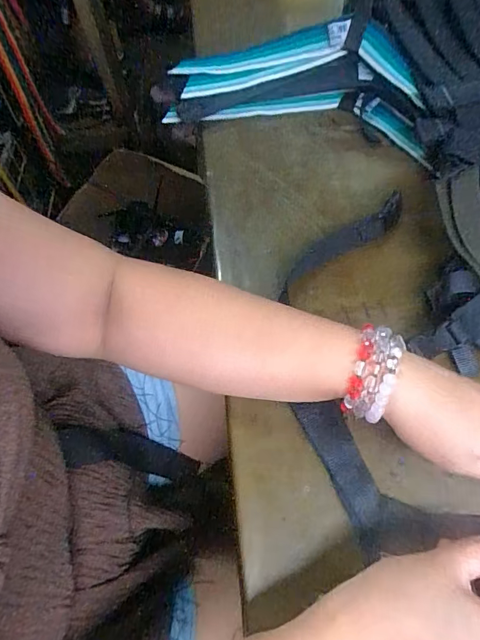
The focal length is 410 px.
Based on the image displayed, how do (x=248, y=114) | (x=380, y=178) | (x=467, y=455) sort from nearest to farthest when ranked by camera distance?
(x=467, y=455), (x=380, y=178), (x=248, y=114)

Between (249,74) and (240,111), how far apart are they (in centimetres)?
3.7

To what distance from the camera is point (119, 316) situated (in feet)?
0.928

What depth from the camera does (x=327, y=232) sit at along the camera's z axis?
38.2 cm

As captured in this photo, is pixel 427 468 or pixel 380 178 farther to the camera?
pixel 380 178

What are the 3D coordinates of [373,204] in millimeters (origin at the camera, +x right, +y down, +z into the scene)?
(123, -107, 386)

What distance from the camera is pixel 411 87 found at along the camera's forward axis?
418 millimetres

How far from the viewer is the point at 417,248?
1.185ft

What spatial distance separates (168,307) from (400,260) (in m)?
0.209

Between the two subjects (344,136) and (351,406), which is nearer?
(351,406)

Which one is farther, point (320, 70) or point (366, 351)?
point (320, 70)

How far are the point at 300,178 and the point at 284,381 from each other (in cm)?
23.1

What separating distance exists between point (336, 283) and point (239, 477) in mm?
179

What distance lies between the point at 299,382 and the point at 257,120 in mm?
316

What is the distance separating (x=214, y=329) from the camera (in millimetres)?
279

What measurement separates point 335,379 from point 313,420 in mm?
57

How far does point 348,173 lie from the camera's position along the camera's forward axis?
1.361ft

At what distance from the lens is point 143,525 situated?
346 mm

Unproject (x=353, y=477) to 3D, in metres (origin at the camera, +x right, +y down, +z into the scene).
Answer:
(0.080, 0.111, 0.297)

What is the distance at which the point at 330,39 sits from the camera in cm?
42.5

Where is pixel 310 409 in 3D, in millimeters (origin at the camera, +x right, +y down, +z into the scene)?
(52, 67, 313)

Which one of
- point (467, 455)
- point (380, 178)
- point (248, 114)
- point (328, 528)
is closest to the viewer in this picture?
point (467, 455)

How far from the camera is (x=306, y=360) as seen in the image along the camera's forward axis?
27.0cm
